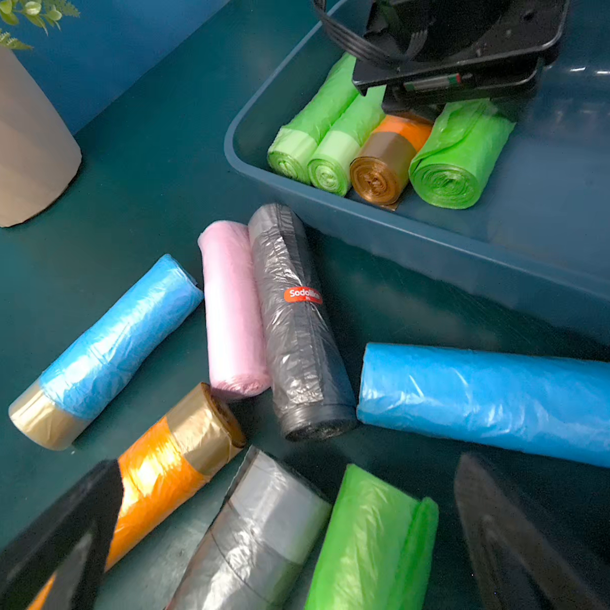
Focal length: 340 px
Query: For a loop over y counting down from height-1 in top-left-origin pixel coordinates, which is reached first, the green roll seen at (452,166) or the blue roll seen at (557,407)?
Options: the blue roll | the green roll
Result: the blue roll
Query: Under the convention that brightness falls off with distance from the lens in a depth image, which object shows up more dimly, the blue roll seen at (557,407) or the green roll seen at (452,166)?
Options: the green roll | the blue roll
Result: the green roll
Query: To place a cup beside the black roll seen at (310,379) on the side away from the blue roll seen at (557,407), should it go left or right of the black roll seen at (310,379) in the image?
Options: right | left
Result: left
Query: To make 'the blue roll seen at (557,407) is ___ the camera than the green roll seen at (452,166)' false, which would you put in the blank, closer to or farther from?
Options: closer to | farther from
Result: farther from
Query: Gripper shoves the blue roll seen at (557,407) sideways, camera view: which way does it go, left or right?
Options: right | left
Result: right
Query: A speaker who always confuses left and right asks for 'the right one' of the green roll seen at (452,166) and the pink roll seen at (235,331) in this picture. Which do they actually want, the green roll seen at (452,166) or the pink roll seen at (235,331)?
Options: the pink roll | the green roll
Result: the pink roll
